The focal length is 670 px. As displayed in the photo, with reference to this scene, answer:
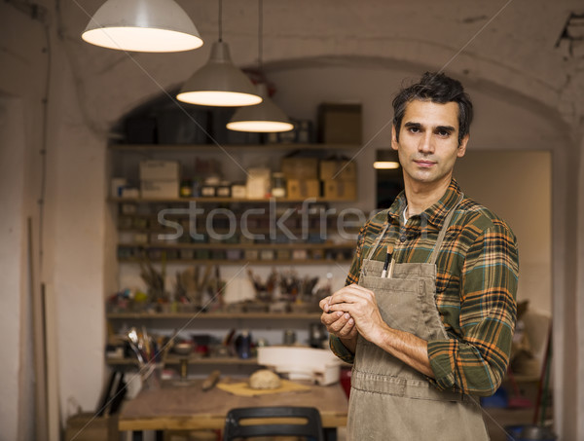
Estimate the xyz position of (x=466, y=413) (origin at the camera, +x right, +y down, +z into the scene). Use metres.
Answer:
(0.42, 0.46, 1.59)

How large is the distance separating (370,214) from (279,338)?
1.39 metres

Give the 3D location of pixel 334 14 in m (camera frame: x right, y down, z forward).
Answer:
(0.34, -1.65, 5.34)

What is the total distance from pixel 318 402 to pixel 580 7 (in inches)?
149

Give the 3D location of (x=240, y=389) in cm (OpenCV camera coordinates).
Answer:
(-30, 100, 394)

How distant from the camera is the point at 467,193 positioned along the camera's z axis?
6.54 metres

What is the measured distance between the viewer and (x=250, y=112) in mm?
3967

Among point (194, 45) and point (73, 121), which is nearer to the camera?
point (194, 45)

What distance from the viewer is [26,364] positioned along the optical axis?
4812 millimetres

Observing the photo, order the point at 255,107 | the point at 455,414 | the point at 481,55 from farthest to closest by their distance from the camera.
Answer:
the point at 481,55, the point at 255,107, the point at 455,414

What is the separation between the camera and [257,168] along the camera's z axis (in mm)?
5750

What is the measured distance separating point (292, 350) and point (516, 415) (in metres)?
3.09

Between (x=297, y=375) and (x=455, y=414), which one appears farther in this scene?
(x=297, y=375)

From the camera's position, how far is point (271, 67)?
5711 mm

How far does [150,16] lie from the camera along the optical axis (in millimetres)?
2270

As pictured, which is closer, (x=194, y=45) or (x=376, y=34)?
(x=194, y=45)

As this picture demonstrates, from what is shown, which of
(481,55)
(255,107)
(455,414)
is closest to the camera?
(455,414)

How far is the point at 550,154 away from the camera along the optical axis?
5977mm

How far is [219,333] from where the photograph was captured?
607 centimetres

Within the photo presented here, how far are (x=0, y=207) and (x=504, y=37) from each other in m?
4.01

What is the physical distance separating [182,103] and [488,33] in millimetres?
2631

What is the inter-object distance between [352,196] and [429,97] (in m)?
4.01

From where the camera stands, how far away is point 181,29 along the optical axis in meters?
2.32
